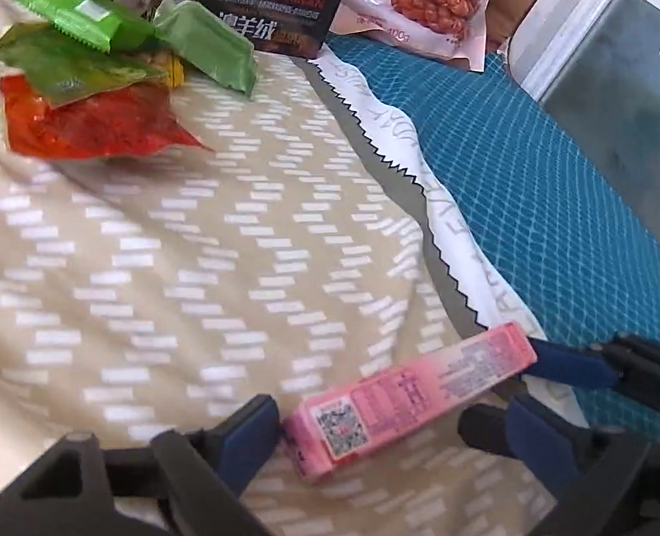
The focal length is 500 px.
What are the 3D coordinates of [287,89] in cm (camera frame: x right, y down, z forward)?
(-3.1, -12.1, 32.1)

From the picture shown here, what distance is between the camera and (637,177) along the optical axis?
0.57 metres

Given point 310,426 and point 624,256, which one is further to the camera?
point 624,256

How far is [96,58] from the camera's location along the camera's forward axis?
20.1 cm

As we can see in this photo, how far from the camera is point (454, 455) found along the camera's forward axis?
17.2 cm

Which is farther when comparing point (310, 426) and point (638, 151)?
point (638, 151)

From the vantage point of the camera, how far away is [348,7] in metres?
0.47

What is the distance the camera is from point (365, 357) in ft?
0.63

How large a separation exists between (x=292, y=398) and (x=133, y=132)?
0.418ft

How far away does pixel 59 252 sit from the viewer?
0.16 m

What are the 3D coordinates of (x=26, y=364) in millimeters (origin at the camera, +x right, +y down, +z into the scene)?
(-97, 28, 132)

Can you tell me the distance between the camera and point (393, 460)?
6.41 inches

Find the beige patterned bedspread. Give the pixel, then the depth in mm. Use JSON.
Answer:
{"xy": [136, 258], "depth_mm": 178}

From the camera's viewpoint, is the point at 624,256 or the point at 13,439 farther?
the point at 624,256

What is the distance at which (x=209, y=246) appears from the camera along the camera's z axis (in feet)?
0.65

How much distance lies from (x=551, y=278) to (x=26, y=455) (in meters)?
0.29

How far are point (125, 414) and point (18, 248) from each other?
0.250 ft

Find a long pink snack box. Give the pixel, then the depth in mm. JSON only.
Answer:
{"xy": [409, 400], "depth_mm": 159}

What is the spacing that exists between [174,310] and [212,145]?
107mm
